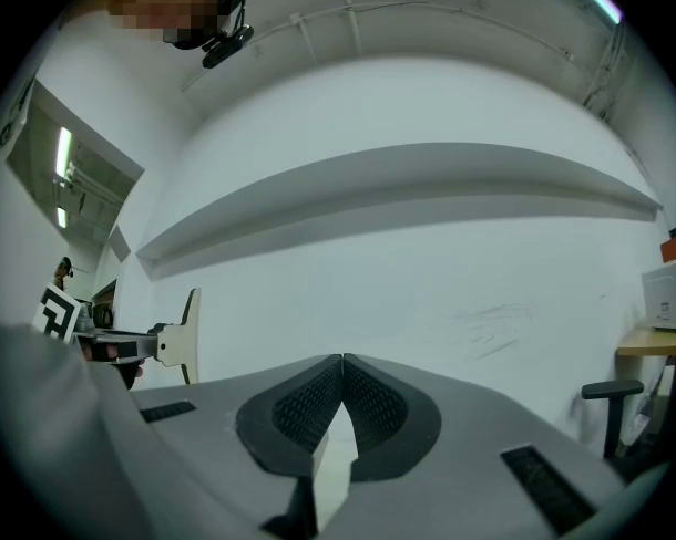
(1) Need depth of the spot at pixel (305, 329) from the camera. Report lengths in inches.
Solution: 17.2 inches.
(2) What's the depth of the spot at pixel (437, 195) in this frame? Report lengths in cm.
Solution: 44.4 centimeters.
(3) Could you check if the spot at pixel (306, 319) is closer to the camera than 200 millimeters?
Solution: No.
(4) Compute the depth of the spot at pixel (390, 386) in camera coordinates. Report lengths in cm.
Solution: 6.6 centimeters.
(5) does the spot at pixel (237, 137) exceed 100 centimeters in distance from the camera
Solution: No.
